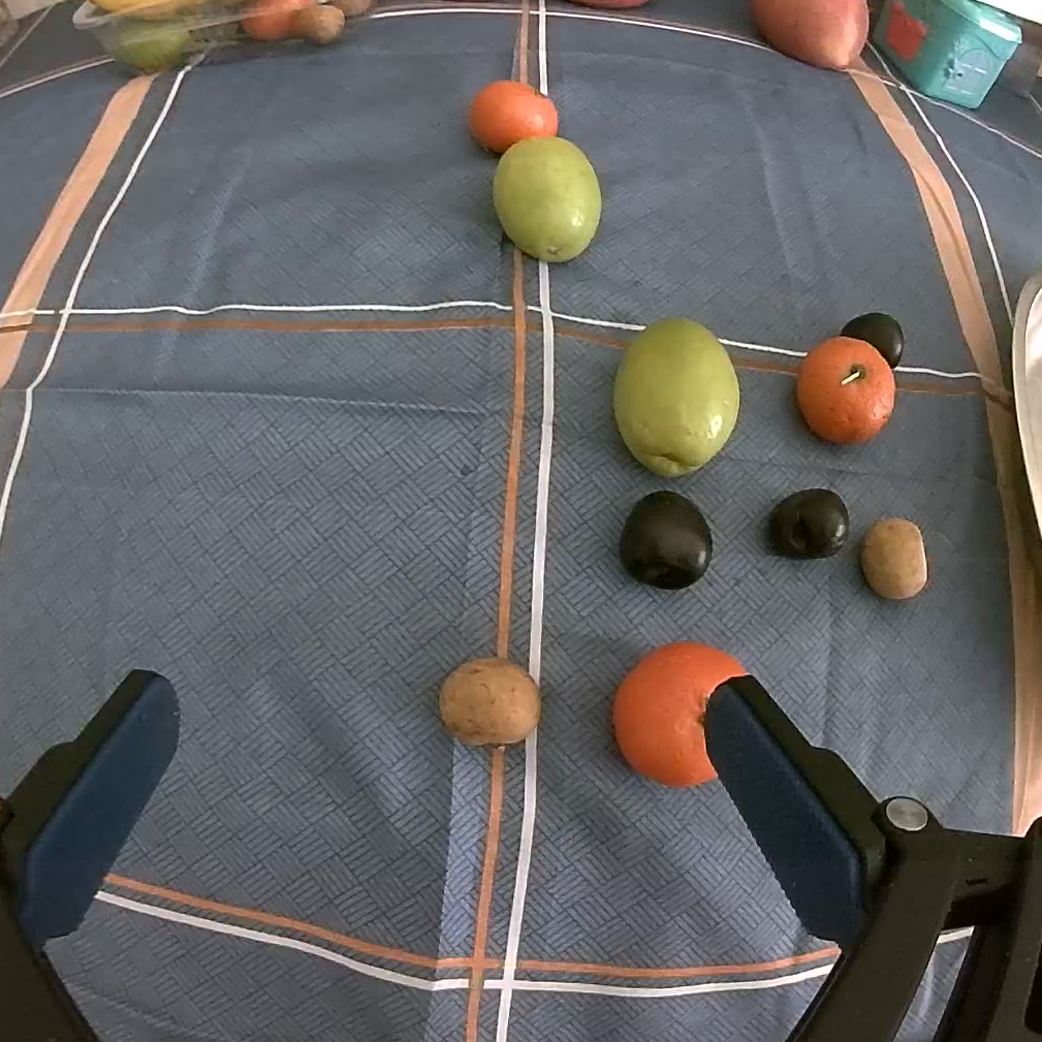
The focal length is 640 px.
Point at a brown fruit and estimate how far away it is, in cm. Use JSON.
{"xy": [487, 700], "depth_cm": 16.0}
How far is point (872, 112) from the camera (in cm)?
24.8
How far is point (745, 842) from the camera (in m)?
0.154
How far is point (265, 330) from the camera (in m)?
0.224
